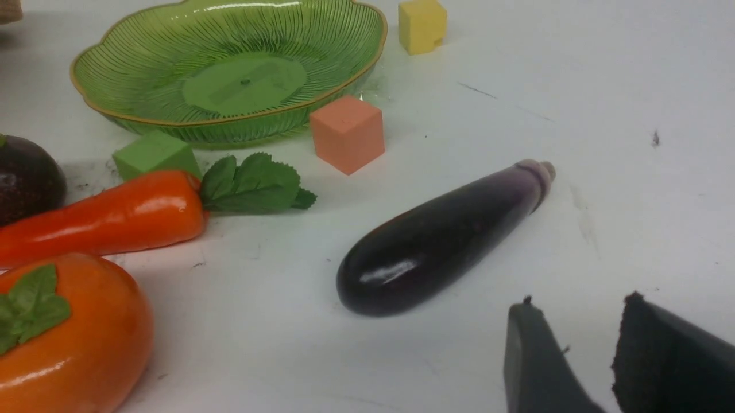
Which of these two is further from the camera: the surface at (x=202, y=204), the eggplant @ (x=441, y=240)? surface at (x=202, y=204)
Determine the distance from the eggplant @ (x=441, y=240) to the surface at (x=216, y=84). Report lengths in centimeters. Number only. 28.6
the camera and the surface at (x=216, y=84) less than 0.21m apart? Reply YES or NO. NO.
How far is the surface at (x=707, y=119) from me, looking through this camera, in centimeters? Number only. 37.6
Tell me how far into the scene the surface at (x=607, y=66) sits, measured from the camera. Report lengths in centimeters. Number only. 44.0
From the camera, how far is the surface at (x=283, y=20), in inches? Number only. 19.5
